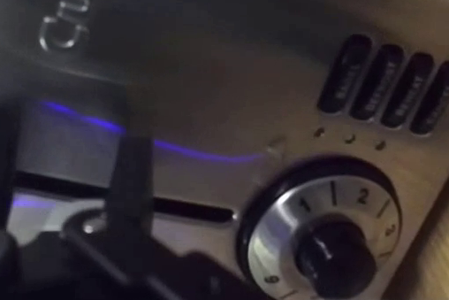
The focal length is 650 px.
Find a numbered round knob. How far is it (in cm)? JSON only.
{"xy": [319, 238], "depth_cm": 17.7}
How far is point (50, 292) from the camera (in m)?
0.112
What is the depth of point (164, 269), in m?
0.095
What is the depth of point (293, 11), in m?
0.155
